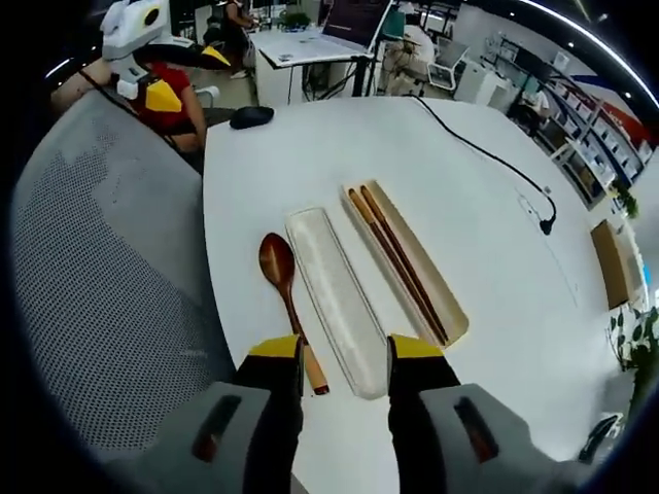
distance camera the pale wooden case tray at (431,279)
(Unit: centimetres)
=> ~23.9 centimetres
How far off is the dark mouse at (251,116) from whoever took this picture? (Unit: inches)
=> ~15.0 inches
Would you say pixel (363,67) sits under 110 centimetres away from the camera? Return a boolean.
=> true
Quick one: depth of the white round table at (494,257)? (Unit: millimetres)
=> ~279 millimetres
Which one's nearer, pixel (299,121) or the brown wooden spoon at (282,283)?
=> the brown wooden spoon at (282,283)
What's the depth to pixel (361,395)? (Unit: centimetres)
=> ~18.2 centimetres
